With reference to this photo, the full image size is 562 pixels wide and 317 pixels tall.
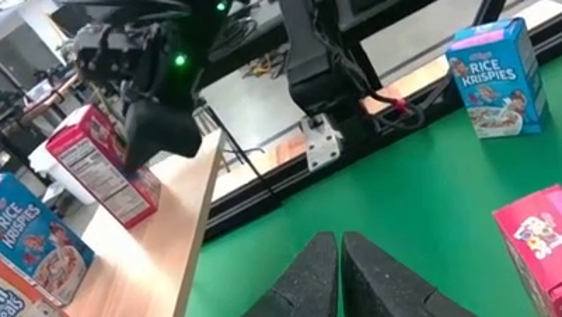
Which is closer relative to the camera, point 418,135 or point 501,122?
point 501,122

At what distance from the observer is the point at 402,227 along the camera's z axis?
0.488m

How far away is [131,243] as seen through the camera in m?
0.466

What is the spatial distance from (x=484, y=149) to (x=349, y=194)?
6.75 inches

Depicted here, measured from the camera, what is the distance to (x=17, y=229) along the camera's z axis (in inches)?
16.65

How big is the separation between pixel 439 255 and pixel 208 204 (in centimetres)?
23.2

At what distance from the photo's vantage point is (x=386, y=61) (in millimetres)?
2904

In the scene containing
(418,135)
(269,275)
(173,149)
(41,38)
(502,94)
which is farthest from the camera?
(41,38)

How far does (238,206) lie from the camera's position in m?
0.687

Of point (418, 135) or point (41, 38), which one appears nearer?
point (418, 135)

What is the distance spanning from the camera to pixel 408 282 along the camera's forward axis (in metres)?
0.076

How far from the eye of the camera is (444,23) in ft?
9.706

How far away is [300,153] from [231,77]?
3.619 metres

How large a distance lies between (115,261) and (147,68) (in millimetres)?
192

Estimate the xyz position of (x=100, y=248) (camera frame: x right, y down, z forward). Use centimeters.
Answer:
(-19.7, 9.9, 49.9)

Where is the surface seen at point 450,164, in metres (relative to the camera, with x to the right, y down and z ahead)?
(0.198, 0.008, 0.523)

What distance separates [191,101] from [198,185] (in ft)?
0.315

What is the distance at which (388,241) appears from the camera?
481mm

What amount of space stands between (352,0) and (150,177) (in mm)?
652

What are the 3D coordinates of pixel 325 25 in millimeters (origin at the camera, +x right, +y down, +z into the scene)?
(99, -292, 1008)

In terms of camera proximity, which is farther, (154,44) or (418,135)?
(418,135)

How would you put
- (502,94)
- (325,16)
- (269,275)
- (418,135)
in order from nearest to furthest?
(502,94) → (269,275) → (418,135) → (325,16)

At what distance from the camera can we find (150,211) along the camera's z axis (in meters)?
0.491
